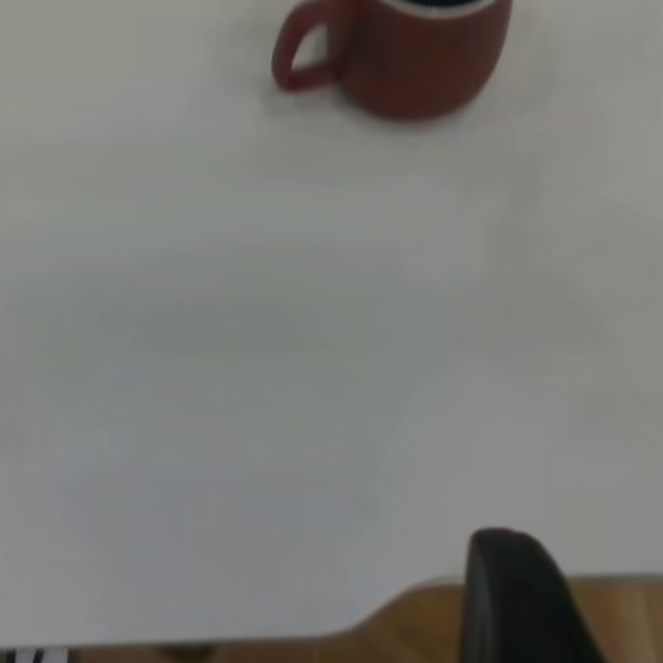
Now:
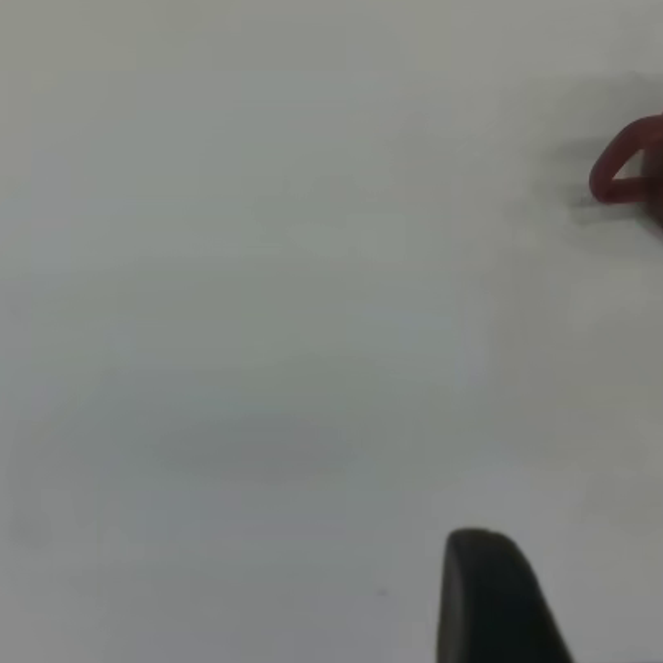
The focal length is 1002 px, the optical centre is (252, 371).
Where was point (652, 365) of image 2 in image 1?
[646, 274]
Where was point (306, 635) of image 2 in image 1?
[286, 547]
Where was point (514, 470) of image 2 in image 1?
[500, 382]
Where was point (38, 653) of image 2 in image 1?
[17, 563]
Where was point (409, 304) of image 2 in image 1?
[399, 207]
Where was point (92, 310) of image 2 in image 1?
[68, 210]
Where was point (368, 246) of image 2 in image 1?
[358, 144]
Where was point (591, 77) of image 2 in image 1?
out of view
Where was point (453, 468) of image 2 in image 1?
[439, 380]
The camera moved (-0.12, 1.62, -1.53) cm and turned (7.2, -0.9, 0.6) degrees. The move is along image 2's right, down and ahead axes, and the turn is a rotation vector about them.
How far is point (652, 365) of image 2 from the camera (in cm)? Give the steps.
In image 1: (646, 274)
Lens distortion: small
With the camera's turn undone = (646, 274) rotated by (-7.2, 0.9, -0.6) degrees = (662, 396)
Disparity in y = 396 - 365 = 31 px
Pixels from centre = 396 - 371 = 25 px
Depth = (focal length * move down - pixels from centre * move ahead) / disparity = (1002 * 1.62 - 25 * (-1.53)) / 31 = (1623.24 - (-38.25)) / 31 = 1661.49 / 31 = 53.6 cm
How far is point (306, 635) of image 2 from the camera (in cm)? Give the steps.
In image 1: (286, 547)
Lens distortion: small
With the camera's turn undone = (286, 547) rotated by (-7.2, 0.9, -0.6) degrees = (306, 680)
Disparity in y = 680 - 635 = 45 px
Pixels from centre = 680 - 371 = 309 px
Depth = (focal length * move down - pixels from centre * move ahead) / disparity = (1002 * 1.62 - 309 * (-1.53)) / 45 = (1623.24 - (-472.77)) / 45 = 2096.01 / 45 = 46.6 cm
